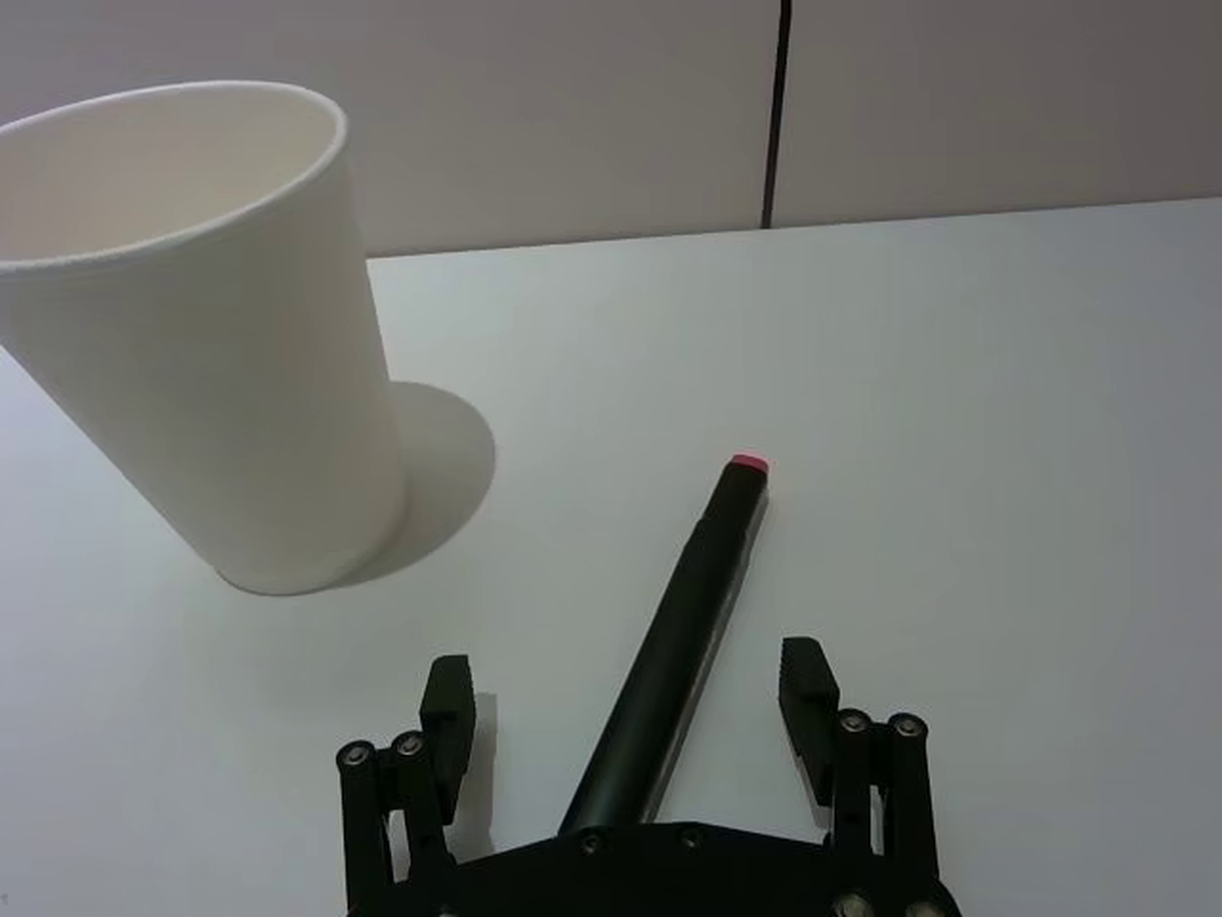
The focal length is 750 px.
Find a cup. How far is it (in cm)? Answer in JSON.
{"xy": [188, 304], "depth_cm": 14.4}
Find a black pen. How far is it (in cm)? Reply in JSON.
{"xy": [625, 778], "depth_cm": 16.3}
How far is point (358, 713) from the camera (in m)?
0.192
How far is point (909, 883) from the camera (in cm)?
10.4
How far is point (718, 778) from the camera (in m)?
0.174
